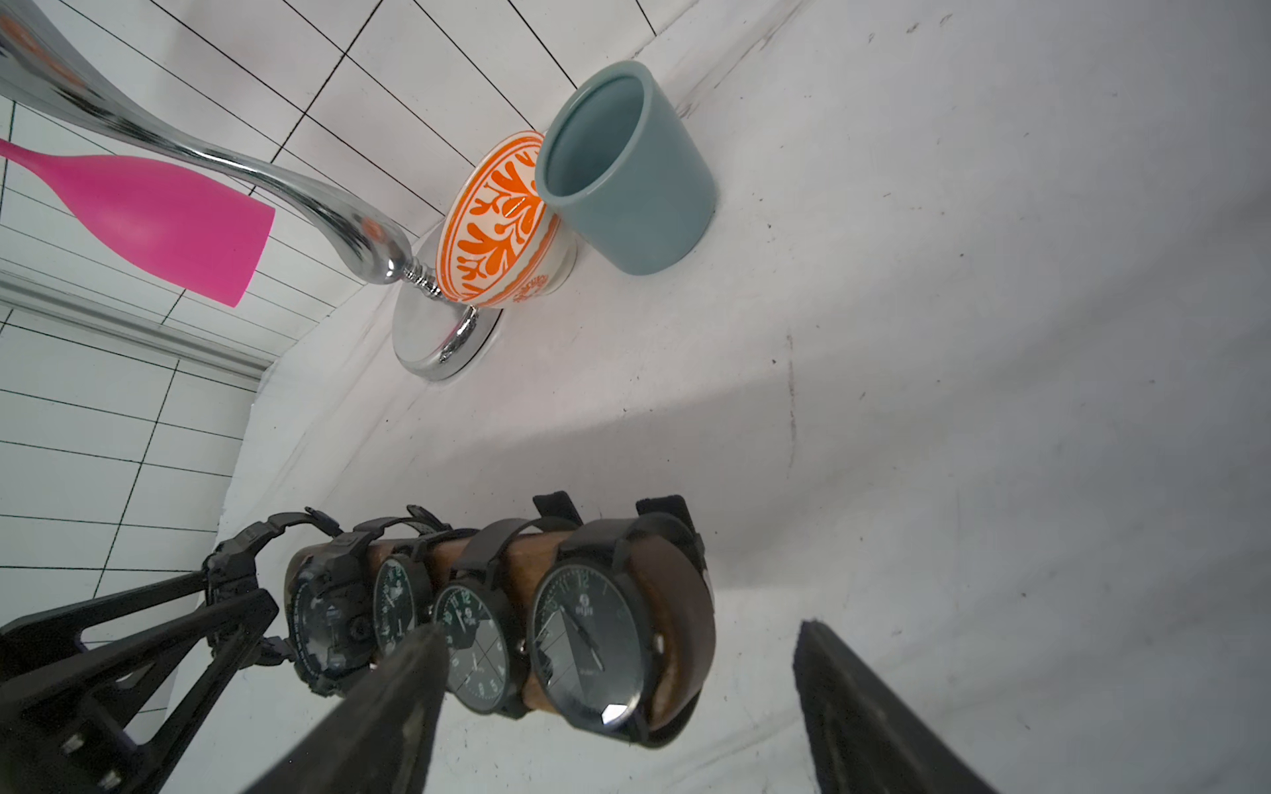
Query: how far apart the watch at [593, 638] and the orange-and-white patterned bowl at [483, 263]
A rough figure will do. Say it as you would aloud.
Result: twenty-eight centimetres
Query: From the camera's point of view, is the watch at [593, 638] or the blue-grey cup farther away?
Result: the blue-grey cup
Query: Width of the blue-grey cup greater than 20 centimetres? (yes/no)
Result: no
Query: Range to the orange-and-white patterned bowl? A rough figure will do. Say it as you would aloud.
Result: thirty-three centimetres
